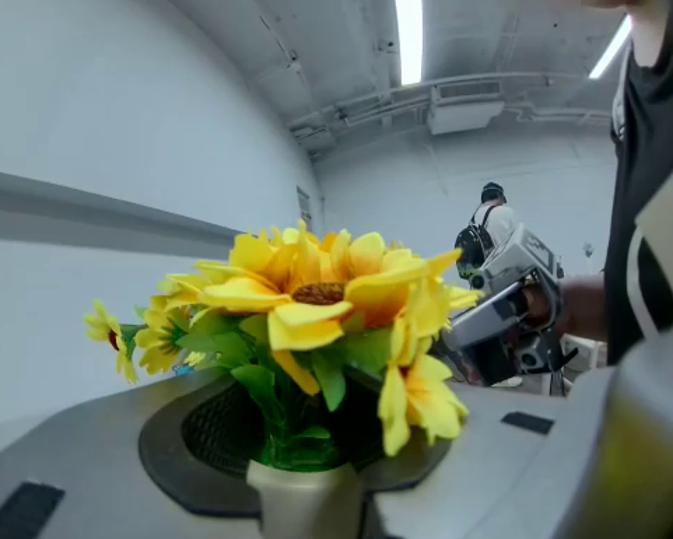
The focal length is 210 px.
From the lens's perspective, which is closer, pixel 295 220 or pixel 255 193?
pixel 255 193

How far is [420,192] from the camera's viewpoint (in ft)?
8.72

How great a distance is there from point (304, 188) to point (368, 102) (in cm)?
133.7

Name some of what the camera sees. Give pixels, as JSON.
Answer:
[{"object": "little white pot", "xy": [304, 510]}]

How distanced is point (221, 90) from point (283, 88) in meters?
0.87

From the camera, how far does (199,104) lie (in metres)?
0.83

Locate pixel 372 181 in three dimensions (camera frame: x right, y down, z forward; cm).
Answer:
(51.9, -118.8, 277.0)

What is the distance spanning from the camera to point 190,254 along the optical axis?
90.5cm

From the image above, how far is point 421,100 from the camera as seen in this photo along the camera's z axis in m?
2.15

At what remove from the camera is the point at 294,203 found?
1.99 m

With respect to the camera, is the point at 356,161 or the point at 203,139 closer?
the point at 203,139

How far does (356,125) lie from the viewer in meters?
2.58

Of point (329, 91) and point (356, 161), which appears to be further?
point (356, 161)

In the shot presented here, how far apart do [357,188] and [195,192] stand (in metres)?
2.35

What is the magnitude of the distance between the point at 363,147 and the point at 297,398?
3.25m

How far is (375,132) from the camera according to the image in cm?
272.9

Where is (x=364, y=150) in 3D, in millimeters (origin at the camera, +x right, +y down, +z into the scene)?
(441, -1666, 2774)

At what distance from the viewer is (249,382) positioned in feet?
0.25
